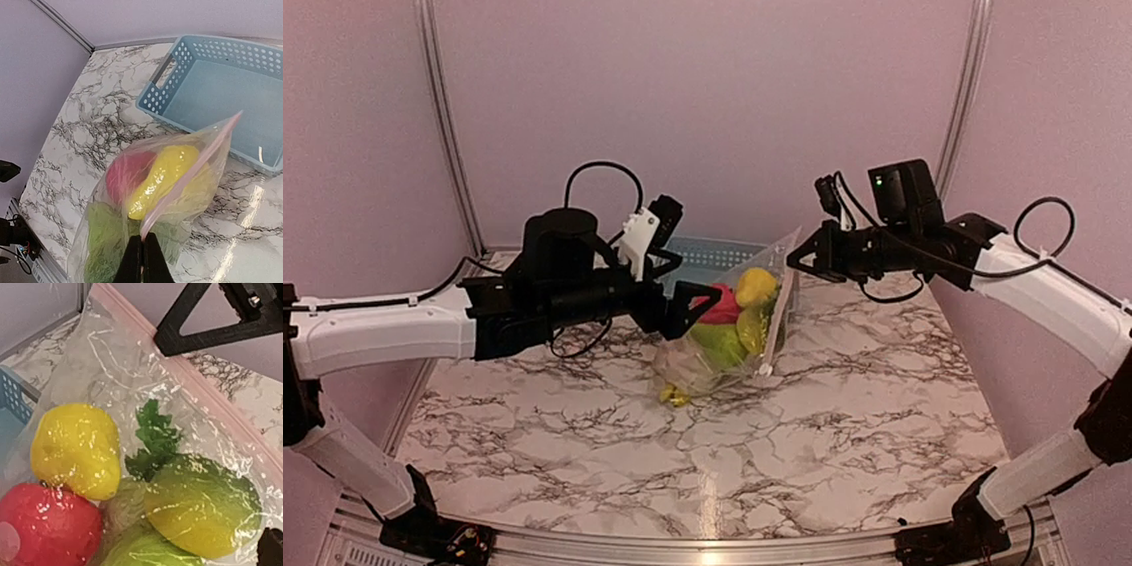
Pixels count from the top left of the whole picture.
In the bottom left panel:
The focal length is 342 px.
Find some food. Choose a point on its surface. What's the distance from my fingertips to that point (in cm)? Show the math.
Where the fingertips would meet: at (120, 554), depth ≈ 9.3 cm
Food: at (76, 449), depth ≈ 21.0 cm
Forward = object depth - fingertip depth = 21.0 - 9.3 = 11.7 cm
Right of the fingertips ≈ -2.6 cm
Down from the fingertips ≈ -0.8 cm
Distance = √(forward² + right² + down²) = √(11.7² + (-2.6)² + (-0.8)²) = 12.0 cm
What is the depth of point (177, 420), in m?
0.200
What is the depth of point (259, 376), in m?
0.649
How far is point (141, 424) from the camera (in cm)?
20.9
